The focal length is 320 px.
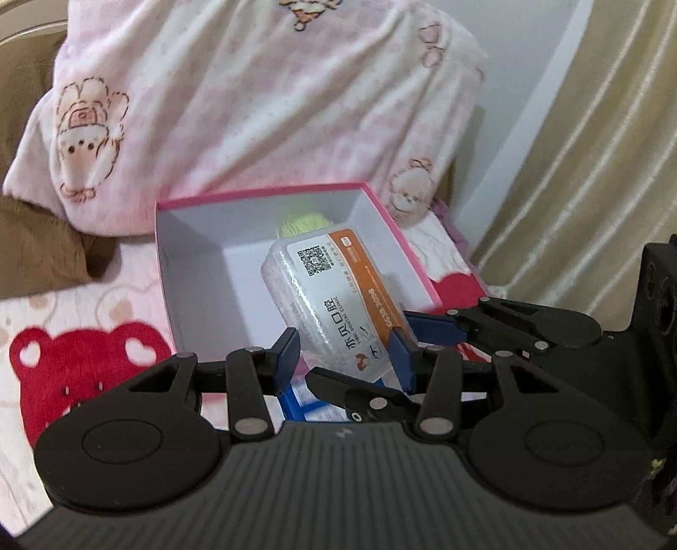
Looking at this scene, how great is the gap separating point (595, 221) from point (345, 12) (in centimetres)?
66.2

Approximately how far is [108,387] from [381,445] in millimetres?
358

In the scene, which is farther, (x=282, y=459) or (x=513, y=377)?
(x=513, y=377)

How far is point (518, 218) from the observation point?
0.672 meters

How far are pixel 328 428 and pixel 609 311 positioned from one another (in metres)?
0.804

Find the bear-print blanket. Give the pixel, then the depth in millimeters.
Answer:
[80, 360], 266 millimeters

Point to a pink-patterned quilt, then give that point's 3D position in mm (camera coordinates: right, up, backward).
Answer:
[253,97], at (-100, 190, -318)

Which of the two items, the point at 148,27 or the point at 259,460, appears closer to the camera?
the point at 259,460

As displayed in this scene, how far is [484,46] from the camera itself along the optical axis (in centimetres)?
55.6

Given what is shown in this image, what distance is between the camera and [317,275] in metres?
0.159

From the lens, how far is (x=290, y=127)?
36.0 cm

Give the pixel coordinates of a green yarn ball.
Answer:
[302,224]

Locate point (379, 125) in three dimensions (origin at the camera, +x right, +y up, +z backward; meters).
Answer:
(0.053, 0.191, -0.407)

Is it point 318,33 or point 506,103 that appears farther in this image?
point 506,103

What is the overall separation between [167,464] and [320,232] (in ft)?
0.452

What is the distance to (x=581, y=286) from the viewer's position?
603mm

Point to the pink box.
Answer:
(169, 292)

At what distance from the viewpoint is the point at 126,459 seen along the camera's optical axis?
4.2 centimetres

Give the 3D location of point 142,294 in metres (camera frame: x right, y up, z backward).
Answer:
(-0.252, -0.039, -0.345)

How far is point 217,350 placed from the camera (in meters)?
0.342

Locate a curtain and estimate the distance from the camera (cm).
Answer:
[592, 169], 52.5 cm

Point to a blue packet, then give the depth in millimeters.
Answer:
[304,406], 328 millimeters

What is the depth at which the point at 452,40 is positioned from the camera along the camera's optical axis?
0.361 metres
